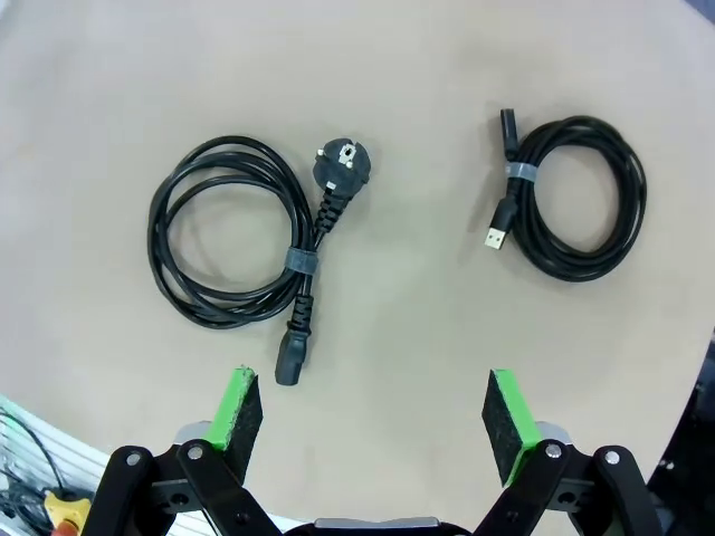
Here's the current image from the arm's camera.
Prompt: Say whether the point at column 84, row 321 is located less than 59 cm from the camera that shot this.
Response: Yep.

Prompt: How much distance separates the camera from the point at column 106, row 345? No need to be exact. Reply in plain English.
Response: 29 cm, roughly.

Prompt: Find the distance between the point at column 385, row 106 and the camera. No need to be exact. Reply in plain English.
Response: I'd say 26 cm.

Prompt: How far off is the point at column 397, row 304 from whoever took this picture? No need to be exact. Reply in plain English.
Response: Estimated at 28 cm.

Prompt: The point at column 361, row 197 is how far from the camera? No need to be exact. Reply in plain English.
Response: I'd say 27 cm.

